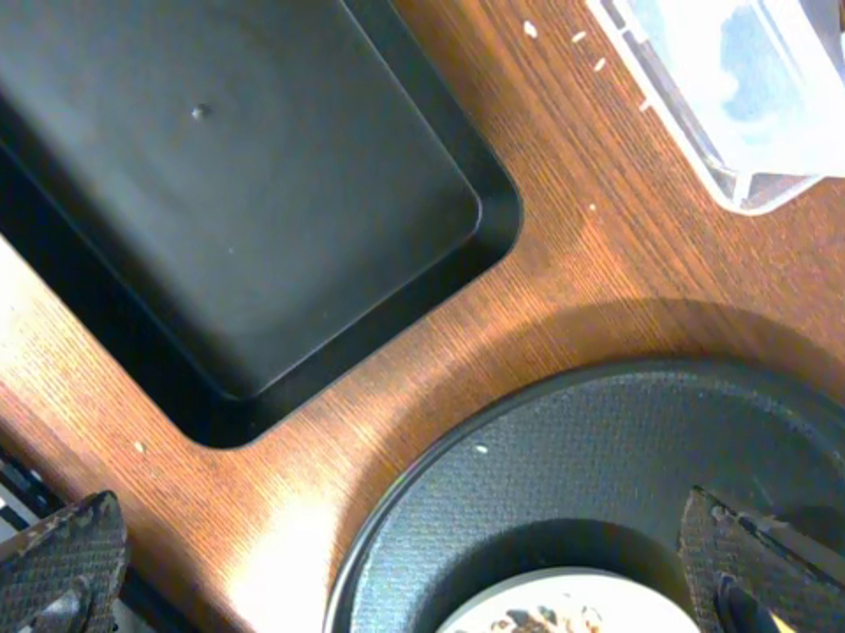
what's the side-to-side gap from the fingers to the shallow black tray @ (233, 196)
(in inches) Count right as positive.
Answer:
-3.4
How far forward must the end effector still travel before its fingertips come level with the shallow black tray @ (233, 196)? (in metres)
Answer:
0.209
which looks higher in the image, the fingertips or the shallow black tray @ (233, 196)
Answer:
the shallow black tray @ (233, 196)
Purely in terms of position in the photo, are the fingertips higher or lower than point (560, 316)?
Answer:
lower
